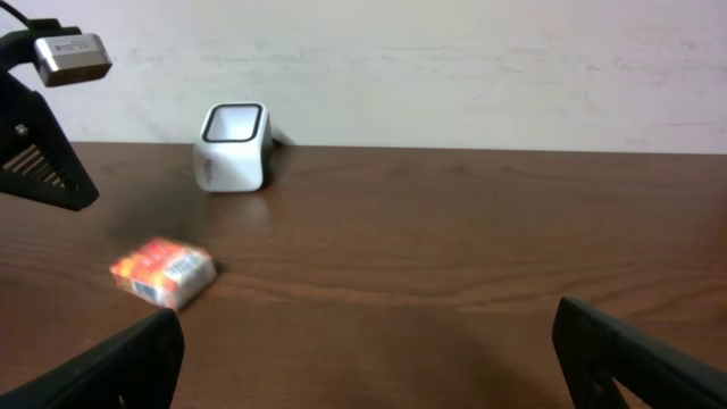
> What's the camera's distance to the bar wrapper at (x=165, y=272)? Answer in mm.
312 millimetres
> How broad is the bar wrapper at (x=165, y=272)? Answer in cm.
8.2 centimetres
